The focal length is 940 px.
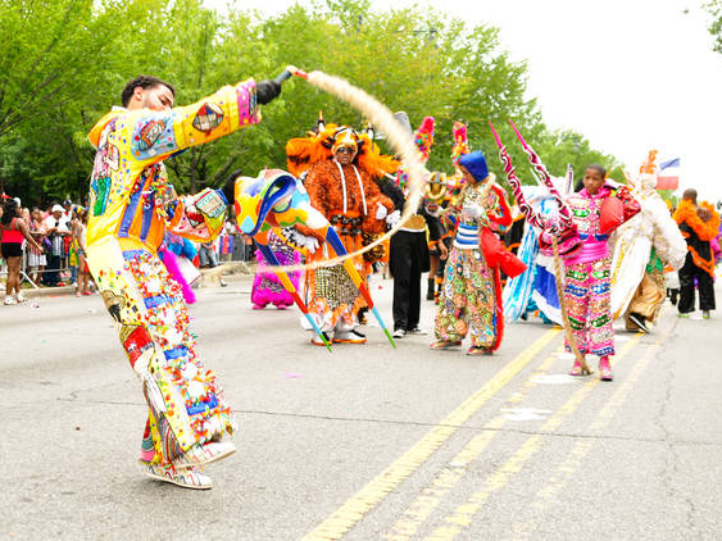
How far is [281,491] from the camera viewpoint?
14.6 ft

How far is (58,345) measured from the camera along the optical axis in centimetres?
1006

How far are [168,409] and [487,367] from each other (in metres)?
4.85

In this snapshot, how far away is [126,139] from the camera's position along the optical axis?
4.20 m

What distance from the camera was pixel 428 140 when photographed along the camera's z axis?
11.0m

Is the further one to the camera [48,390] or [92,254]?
[48,390]

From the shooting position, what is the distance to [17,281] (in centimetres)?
1599

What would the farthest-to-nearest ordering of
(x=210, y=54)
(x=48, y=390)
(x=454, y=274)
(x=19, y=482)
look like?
(x=210, y=54) > (x=454, y=274) > (x=48, y=390) > (x=19, y=482)

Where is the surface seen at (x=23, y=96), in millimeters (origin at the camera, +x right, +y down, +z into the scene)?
(-8799, -4535, 24416)

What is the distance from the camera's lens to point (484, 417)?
631 cm

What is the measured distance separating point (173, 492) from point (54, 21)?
2097cm

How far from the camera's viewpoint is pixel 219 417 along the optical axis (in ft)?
14.0

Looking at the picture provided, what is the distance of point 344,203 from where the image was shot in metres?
9.91

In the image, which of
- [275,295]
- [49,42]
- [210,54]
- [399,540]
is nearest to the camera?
[399,540]

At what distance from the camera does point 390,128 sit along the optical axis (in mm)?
4955

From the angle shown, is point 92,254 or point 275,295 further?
point 275,295

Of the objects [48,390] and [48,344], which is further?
[48,344]

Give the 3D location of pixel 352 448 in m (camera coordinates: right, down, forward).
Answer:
(-0.05, 1.00, 5.32)

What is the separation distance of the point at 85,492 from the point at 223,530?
2.82 feet

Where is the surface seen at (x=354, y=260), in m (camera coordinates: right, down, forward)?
(-0.06, -0.09, 9.20)

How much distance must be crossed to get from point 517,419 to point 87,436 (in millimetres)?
2731

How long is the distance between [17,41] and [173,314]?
20.5 meters

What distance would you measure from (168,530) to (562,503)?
5.84 ft
